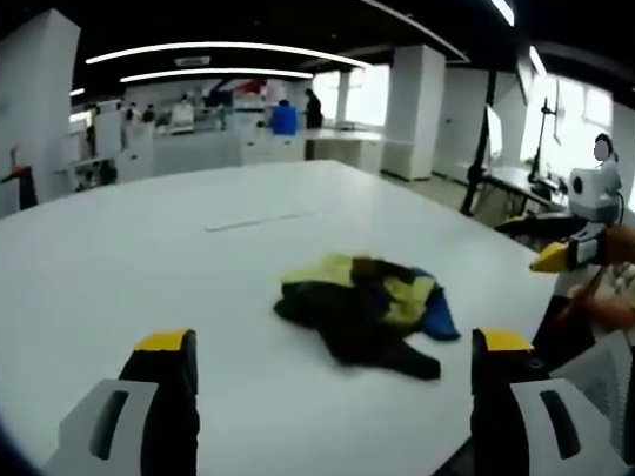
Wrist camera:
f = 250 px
Between point x=426, y=262 and point x=140, y=98, what's closest to the camera? Answer: point x=426, y=262
Measure point x=428, y=234 to point x=306, y=71, straight line. Give it in cm. Round it. Just the number. Answer: 676
the depth at point x=306, y=71? Give it in cm. Round it. Just the number. Answer: 563
Please determine whether point x=466, y=118 is closer to the camera than point x=523, y=319. (yes/no) Answer: No
How much is the distance from point x=523, y=319 to point x=466, y=118? Give it in cm. Round it. Just the number. Answer: 491
Could you estimate how far point x=221, y=427 is from the camera? Give it in cm. Round it. Just the number. Answer: 18
What distance separates point x=428, y=234 from the camera? Give it in cm. Round it. Just the number. Answer: 58
